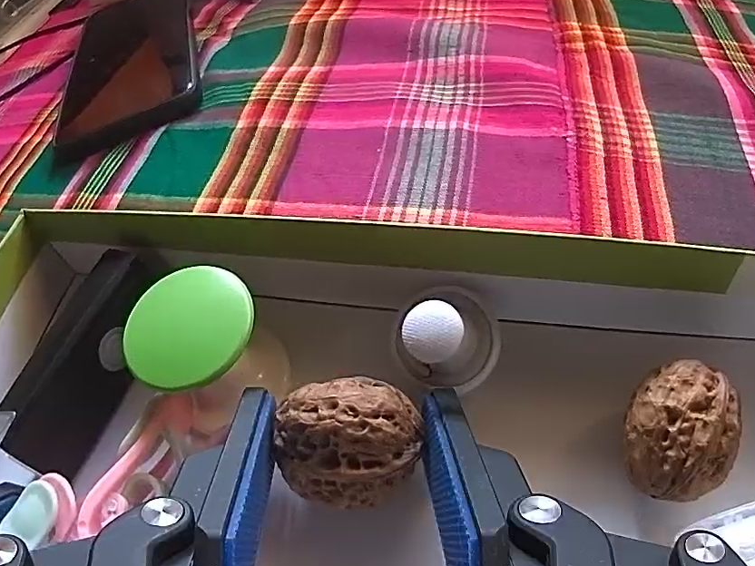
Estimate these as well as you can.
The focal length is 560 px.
To grasp the white round cap near (430, 326), the gripper must open about 1.3 centimeters.
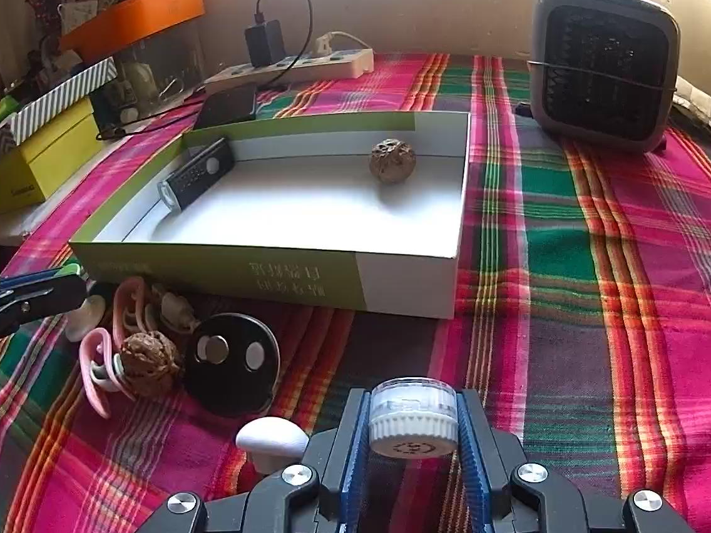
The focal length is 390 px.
To grasp the white cap near (413, 413), the gripper must open about 2.5 centimeters.
